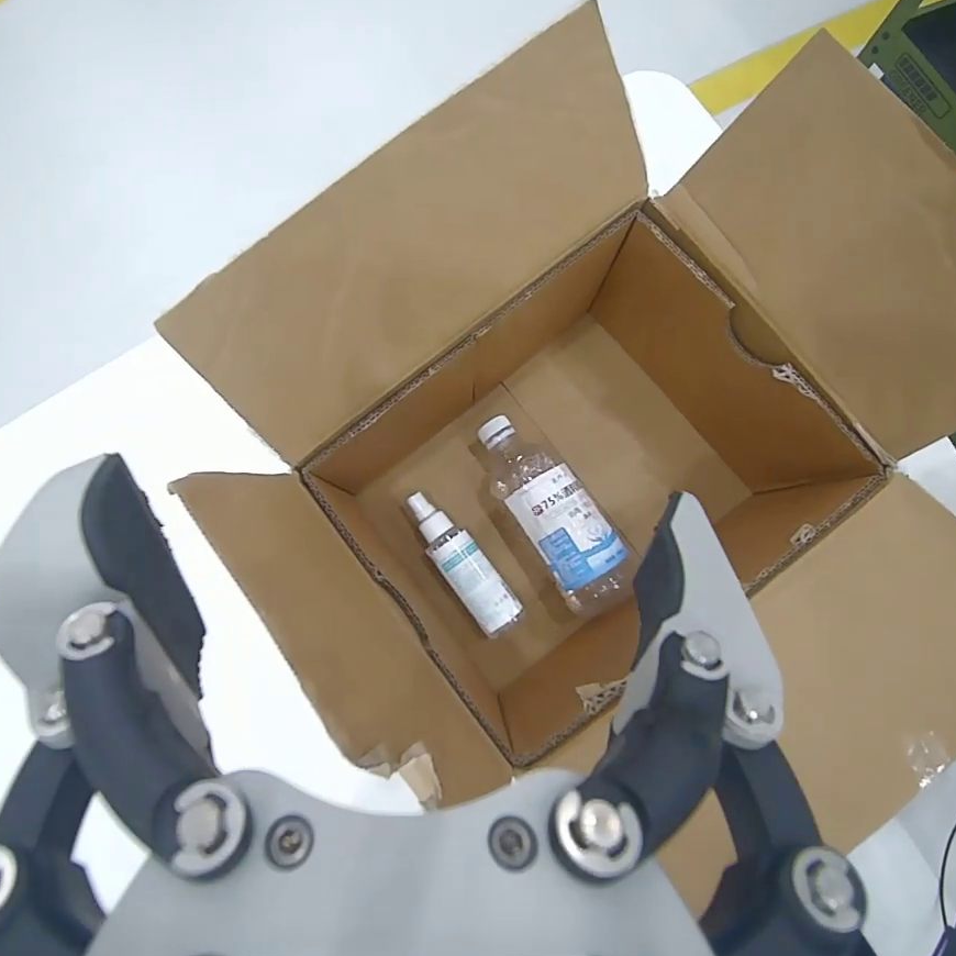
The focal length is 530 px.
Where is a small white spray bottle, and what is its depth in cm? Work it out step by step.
Position in the image: (467, 567)
Edges: (410, 494), (508, 626)
Size in the image = √((508 − 410)² + (626 − 494)²) = 164 px
Physical size ≈ 13.7 cm
Distance = focal length × physical size / size in the image = 530 × 13.7 / 164 = 44.3 cm
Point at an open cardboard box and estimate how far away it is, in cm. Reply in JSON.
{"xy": [834, 281], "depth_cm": 30.0}
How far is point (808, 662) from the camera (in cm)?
27.7
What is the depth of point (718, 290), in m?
0.339
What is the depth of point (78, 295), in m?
1.267
